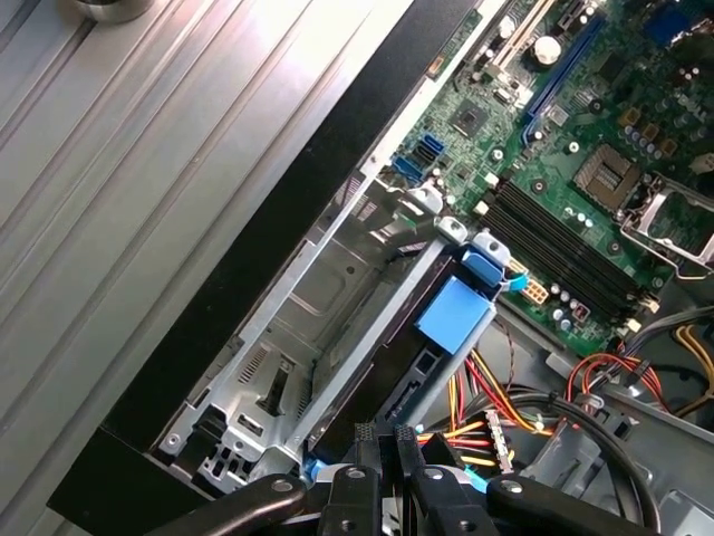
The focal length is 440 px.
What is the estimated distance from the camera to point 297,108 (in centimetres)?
32.9

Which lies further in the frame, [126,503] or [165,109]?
[165,109]

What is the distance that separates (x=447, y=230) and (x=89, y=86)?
29.4 cm

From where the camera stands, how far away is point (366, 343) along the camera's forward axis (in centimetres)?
18.2

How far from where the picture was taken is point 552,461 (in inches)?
11.33

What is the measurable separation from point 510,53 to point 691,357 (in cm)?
27.5

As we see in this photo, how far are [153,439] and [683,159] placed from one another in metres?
0.392

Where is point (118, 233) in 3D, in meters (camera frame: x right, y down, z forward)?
(-0.175, -0.029, 0.322)

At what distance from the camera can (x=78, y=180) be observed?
0.318 metres

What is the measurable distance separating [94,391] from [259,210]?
25.5 cm

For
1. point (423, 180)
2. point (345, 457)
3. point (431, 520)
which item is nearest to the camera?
point (431, 520)

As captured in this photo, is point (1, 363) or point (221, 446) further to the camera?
point (1, 363)

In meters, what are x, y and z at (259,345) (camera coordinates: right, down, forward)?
(-0.068, 0.050, 0.306)

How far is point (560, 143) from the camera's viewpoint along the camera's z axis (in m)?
0.325

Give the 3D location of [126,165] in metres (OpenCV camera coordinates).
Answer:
(-0.169, -0.079, 0.321)

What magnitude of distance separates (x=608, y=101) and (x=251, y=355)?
1.036 ft

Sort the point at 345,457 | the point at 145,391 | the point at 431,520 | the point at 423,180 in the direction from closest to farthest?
the point at 431,520, the point at 145,391, the point at 345,457, the point at 423,180

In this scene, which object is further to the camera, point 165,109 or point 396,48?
point 165,109

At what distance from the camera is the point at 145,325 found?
325mm

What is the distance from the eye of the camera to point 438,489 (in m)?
0.105

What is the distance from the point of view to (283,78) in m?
0.328

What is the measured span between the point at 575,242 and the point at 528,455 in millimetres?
164

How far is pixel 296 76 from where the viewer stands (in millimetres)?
329
